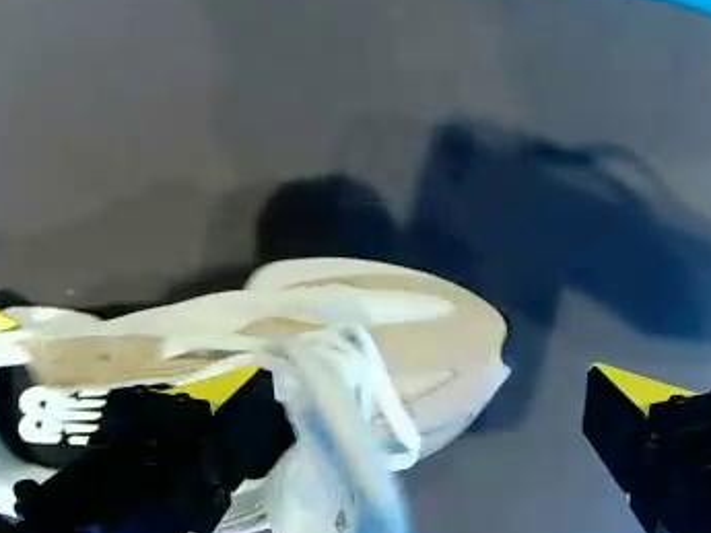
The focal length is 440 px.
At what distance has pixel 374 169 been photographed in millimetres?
227

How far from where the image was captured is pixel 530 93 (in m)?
0.239

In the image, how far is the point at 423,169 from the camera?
0.758ft

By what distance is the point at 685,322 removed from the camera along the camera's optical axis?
0.271 meters

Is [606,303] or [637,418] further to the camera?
[606,303]

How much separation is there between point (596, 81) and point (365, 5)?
0.168 m

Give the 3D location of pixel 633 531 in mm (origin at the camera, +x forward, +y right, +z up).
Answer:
(277, 230, -252)

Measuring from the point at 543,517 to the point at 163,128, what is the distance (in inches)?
13.76

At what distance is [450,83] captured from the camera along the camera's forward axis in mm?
231

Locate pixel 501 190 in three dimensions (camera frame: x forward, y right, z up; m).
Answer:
(0.239, 0.085, 0.044)

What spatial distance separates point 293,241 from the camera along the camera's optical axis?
0.223 m

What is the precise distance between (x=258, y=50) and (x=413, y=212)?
12.5cm

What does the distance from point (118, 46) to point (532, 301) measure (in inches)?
11.38

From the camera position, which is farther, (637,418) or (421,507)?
(421,507)

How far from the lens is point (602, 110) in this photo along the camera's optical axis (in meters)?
0.249

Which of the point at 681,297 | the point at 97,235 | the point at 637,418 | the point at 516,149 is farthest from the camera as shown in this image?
the point at 681,297

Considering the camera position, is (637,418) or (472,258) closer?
(637,418)

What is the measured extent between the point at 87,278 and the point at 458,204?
8.36 inches

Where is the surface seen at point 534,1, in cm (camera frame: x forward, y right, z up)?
(23.6, 11.7, 18.1)

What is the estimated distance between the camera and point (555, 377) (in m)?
0.252

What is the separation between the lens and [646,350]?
0.265m

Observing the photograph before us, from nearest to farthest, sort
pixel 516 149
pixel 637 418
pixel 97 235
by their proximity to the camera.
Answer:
pixel 637 418 < pixel 97 235 < pixel 516 149

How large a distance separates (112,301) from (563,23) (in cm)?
33.4
